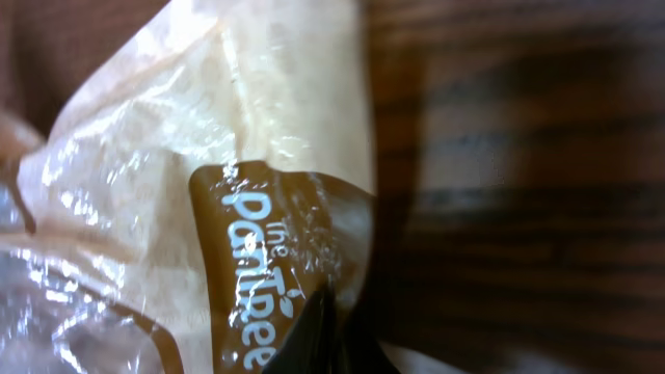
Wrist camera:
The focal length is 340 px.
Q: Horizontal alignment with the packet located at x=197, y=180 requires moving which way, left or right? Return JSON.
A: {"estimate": "left"}
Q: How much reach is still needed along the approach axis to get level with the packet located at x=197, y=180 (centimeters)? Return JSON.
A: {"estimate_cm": 2.7}
